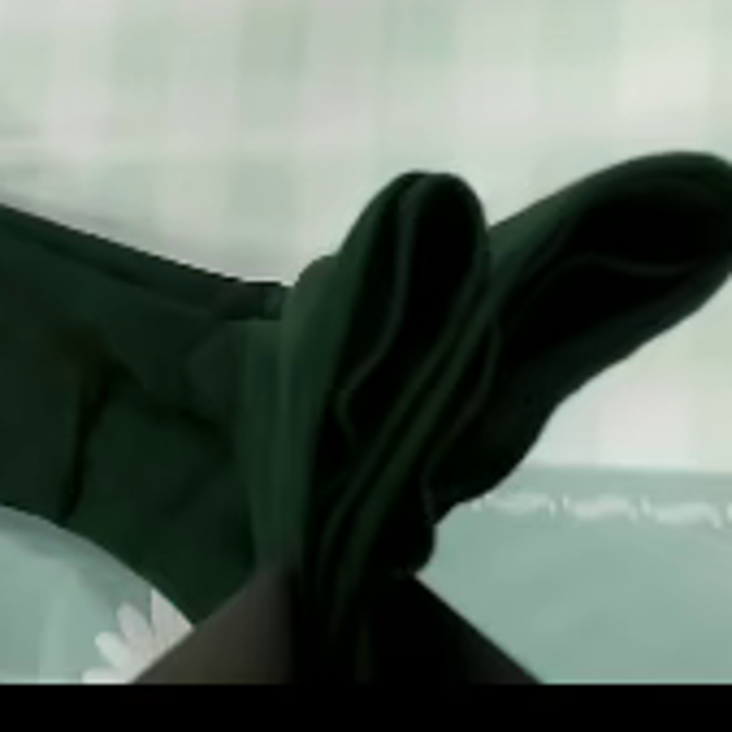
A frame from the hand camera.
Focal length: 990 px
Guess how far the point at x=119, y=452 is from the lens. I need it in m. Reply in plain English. Somewhere near 0.487 m.
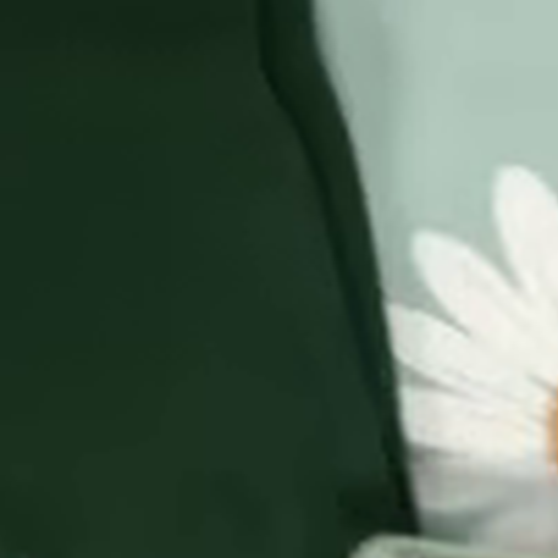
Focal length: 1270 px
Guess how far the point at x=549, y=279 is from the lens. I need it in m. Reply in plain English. Somewhere near 0.265 m.
